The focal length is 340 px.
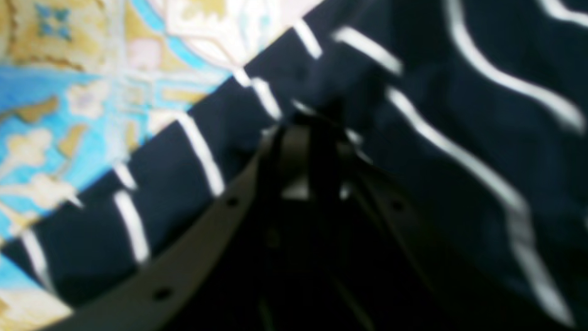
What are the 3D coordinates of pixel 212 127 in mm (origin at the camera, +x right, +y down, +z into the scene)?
(-31, -15, 134)

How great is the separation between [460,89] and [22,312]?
0.20 m

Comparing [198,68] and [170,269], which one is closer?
[170,269]

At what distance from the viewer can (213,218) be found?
0.08 meters

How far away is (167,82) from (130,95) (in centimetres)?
1.4

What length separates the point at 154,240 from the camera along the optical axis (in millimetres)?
142

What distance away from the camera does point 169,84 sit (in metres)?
0.13

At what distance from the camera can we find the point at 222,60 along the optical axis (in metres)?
0.13

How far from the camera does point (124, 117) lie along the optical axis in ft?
0.44

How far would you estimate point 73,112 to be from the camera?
0.13 meters

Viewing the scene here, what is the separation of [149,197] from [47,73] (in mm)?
57

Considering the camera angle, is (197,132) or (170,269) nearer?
(170,269)

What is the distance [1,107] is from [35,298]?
0.268 ft

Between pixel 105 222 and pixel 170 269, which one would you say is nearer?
pixel 170 269

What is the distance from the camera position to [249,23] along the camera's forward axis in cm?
12.9

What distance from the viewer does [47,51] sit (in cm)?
12.7

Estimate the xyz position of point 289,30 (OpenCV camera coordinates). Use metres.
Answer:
(-0.001, -0.049, 0.127)

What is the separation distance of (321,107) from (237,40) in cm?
4.2

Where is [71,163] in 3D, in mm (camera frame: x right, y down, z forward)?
(-86, -1, 138)

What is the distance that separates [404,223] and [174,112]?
0.10 m

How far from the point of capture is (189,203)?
0.14 metres
